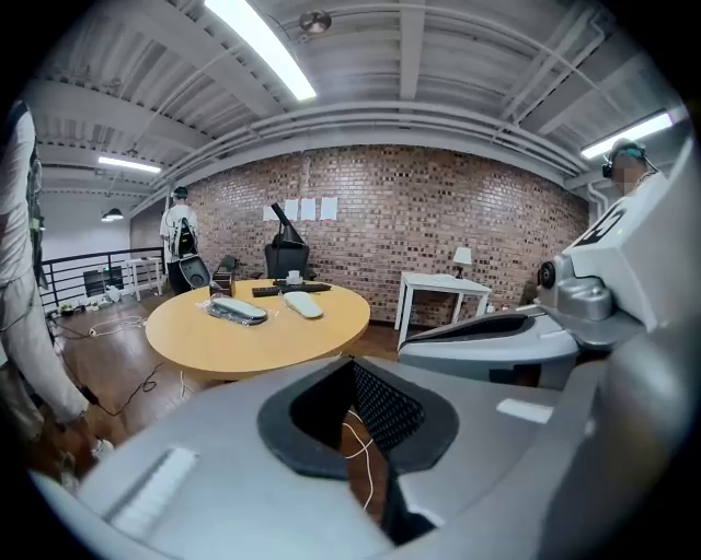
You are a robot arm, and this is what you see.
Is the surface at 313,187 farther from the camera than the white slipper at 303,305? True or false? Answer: True
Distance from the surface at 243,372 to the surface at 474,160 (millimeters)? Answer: 2855 mm
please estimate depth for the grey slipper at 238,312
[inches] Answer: 20.2 in
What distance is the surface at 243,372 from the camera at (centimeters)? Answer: 28.7 cm
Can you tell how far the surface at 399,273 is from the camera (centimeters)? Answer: 201.0 cm
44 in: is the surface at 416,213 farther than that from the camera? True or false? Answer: True
